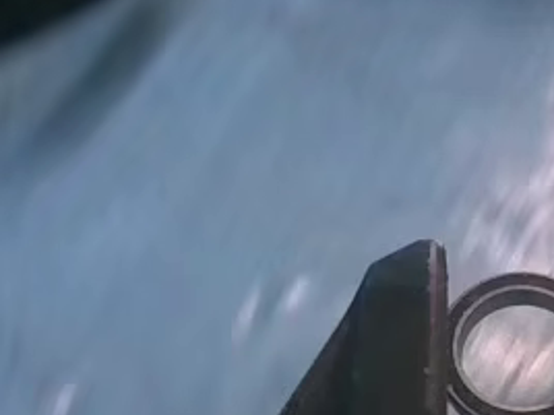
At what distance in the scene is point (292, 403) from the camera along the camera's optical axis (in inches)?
2.99

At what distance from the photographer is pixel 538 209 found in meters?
0.136

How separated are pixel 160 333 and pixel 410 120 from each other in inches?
2.26

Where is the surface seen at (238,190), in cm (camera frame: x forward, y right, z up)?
(14.2, -0.6, 0.3)

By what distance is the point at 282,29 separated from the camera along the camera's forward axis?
0.161 meters

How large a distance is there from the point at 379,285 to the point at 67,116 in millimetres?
86

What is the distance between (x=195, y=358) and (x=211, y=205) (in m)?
0.027

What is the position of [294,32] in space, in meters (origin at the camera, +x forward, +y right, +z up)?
(0.160, 0.004, 0.034)

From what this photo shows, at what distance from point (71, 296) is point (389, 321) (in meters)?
0.070

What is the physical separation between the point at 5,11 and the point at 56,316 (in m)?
0.046

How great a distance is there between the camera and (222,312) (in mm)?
131

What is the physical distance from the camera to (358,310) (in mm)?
82

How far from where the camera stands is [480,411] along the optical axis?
110mm

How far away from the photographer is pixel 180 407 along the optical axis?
12.3 cm

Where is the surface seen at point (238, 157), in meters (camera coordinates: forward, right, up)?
(0.146, -0.006, 0.009)

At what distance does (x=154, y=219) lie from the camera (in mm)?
140

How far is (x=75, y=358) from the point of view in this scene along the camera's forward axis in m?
0.129
